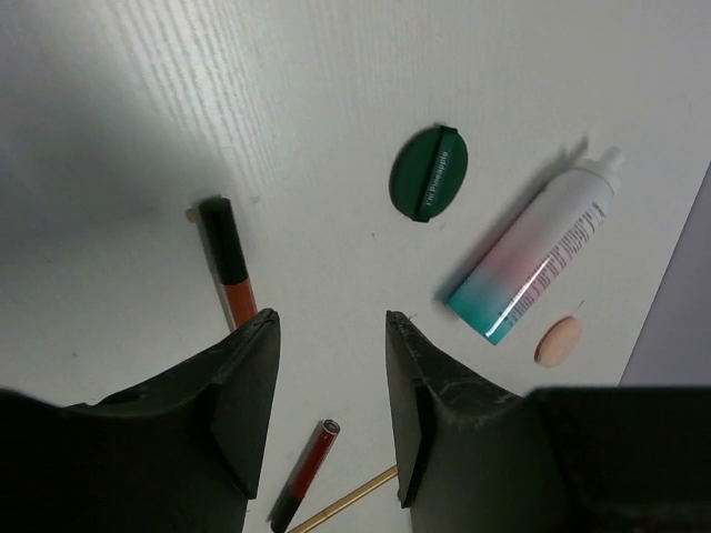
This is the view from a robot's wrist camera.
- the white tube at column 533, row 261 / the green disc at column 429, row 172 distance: 10cm
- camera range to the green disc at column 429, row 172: 23cm
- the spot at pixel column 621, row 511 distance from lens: 3cm
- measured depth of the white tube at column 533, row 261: 28cm
